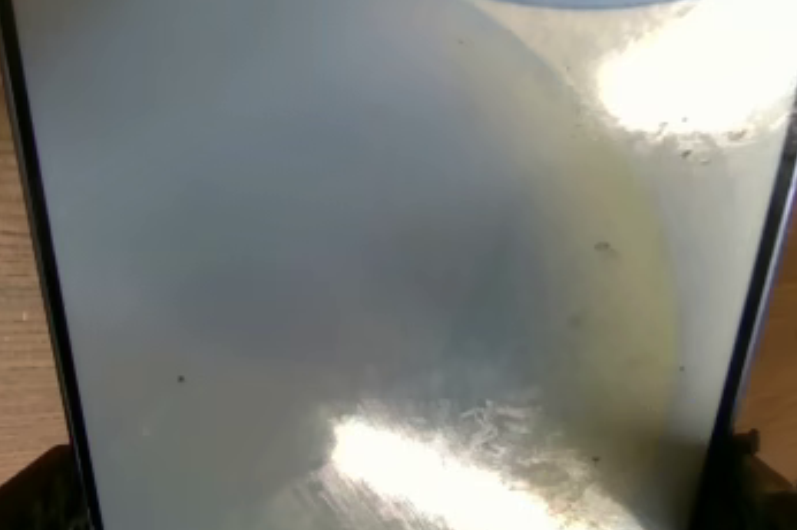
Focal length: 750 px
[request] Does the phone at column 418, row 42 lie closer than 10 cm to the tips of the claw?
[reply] Yes.
